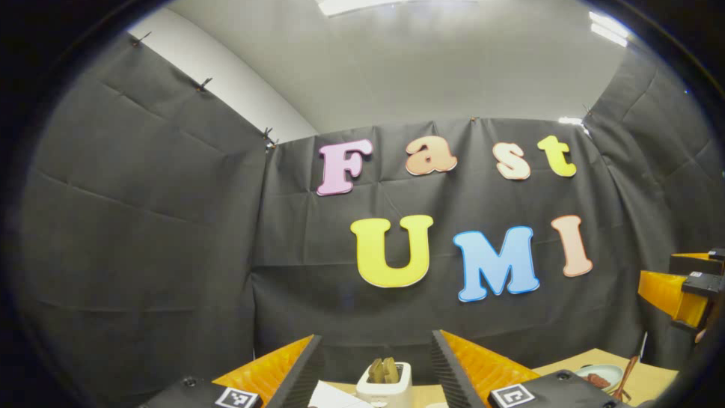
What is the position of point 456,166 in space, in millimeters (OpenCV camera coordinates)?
(440, -210, 1058)

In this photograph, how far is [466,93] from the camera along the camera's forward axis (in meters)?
2.29

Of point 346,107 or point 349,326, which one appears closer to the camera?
point 349,326

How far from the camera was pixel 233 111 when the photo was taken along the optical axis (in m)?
1.17

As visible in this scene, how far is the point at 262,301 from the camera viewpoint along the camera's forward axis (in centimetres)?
98.2

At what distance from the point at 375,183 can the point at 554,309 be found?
1.02 m

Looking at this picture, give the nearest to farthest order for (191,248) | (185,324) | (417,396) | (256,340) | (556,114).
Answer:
(417,396)
(185,324)
(191,248)
(256,340)
(556,114)

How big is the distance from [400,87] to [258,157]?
6.266ft

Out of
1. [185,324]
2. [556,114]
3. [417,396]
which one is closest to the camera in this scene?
[417,396]

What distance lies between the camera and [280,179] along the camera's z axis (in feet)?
4.33

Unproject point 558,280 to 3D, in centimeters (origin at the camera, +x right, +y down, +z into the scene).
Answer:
(77.5, 31.3, 66.2)

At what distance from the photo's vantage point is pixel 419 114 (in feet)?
9.29

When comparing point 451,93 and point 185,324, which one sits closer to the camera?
point 185,324

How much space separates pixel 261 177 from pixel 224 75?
1479 mm

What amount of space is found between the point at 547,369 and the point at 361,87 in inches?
122.31

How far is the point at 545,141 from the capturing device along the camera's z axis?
97.5 centimetres

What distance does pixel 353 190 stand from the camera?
1151 millimetres

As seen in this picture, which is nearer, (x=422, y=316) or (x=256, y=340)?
(x=422, y=316)

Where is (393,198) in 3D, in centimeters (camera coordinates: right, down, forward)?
(13.8, -2.8, 107.2)

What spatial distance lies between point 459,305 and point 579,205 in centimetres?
76.9

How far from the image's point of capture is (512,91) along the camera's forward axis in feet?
6.61

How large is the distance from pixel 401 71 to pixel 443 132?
1555mm

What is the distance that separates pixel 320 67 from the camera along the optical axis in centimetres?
221.6
